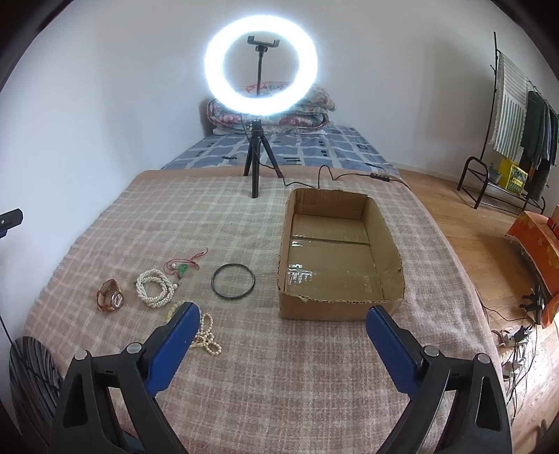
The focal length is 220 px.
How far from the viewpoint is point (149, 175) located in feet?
2.165

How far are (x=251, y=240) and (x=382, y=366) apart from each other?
0.314m

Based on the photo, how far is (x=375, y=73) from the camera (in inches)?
45.67

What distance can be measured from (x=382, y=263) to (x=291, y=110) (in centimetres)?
108.8

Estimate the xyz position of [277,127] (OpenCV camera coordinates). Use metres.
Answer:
(-0.025, -0.685, 1.146)

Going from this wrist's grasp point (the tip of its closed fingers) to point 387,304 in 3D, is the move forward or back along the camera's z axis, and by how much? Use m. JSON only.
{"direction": "forward", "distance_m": 0.100}

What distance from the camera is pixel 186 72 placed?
78.1 centimetres

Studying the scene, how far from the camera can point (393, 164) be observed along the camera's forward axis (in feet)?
5.428

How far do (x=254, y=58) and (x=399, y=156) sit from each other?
145.9cm

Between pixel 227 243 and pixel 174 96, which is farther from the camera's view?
pixel 174 96

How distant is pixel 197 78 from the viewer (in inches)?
35.49

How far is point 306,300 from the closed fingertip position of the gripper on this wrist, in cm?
11.4

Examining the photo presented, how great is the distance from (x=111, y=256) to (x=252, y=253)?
0.319 meters

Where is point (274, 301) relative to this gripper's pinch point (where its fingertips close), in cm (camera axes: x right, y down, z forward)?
(-1.2, 5.0, 17.9)

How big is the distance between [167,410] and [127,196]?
0.646 meters

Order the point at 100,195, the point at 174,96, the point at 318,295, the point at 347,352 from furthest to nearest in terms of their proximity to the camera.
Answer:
the point at 174,96 → the point at 100,195 → the point at 318,295 → the point at 347,352

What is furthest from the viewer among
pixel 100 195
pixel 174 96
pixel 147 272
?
pixel 174 96

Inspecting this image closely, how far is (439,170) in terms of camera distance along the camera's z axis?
158.0cm

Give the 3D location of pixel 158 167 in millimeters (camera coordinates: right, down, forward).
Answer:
(-536, -330, 790)

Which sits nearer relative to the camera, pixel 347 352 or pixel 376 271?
pixel 347 352

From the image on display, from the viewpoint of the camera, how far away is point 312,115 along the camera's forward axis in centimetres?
109.3

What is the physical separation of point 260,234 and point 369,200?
23.4 cm

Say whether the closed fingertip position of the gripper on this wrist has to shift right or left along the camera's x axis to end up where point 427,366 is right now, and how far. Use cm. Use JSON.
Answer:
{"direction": "right", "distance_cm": 5.2}

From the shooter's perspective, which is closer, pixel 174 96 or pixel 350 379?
pixel 350 379

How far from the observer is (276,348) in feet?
0.825

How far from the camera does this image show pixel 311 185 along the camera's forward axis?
1.845ft

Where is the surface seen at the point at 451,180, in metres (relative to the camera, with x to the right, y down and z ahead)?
(1.725, -0.636, 1.601)
